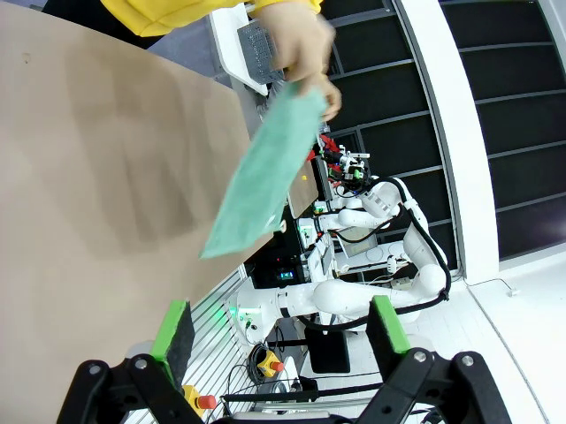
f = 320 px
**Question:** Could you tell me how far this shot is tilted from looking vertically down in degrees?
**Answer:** 74 deg.

